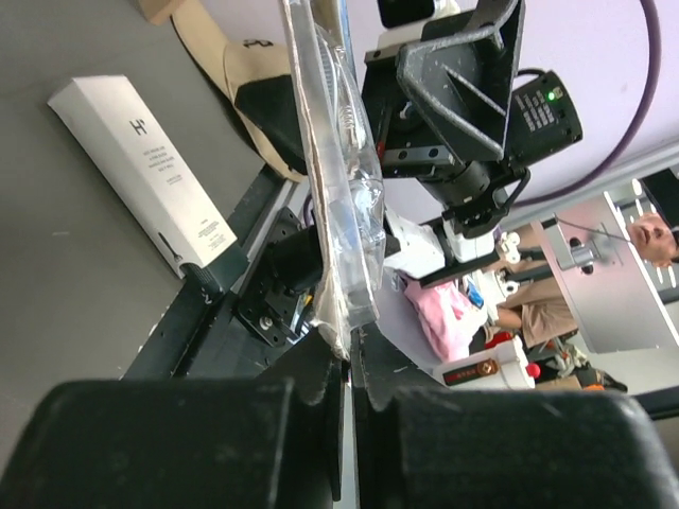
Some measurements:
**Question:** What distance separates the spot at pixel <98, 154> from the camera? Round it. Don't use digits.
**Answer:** thirty-one centimetres

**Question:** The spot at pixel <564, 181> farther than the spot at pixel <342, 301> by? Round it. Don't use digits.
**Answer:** sixty centimetres

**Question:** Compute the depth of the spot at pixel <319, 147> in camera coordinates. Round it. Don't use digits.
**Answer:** ten centimetres

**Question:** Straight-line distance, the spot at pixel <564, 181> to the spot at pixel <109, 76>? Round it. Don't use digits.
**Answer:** sixty-eight centimetres

